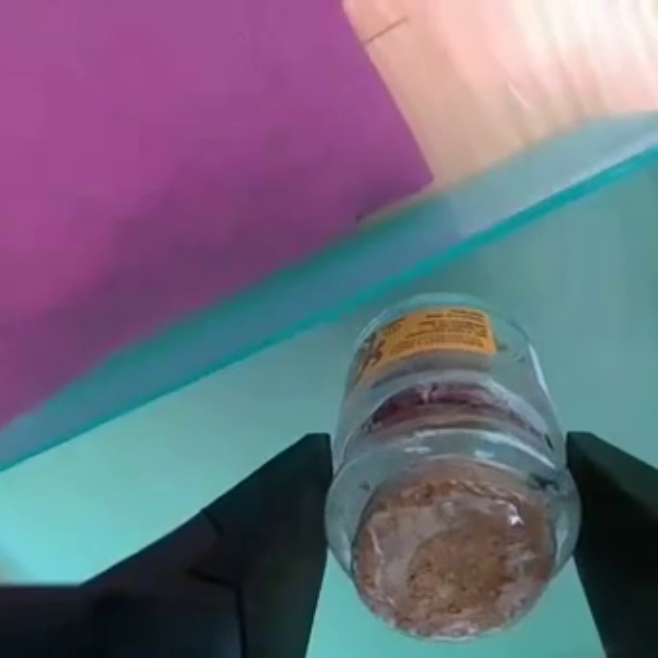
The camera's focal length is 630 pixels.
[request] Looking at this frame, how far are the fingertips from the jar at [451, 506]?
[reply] Approx. 3.1 cm
